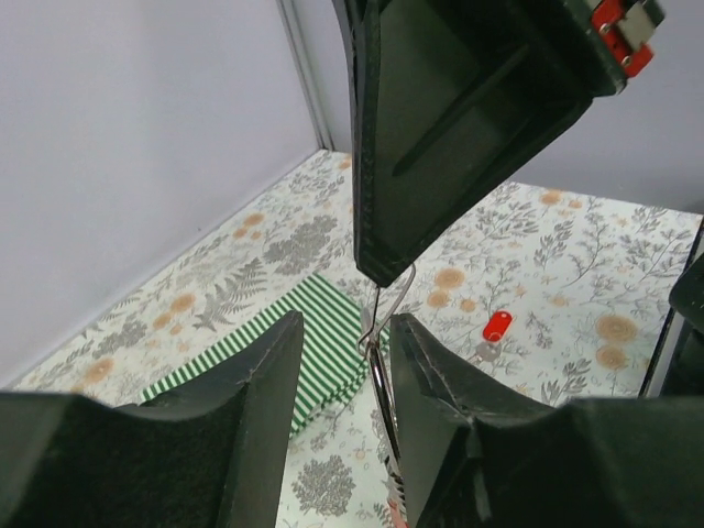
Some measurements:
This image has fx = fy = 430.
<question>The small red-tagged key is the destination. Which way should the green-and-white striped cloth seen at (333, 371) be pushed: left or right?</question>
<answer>Right.</answer>
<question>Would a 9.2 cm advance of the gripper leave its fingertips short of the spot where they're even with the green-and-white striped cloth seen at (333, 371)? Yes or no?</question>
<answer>Yes.</answer>
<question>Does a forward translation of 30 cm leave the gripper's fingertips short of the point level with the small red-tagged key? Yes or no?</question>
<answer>No.</answer>
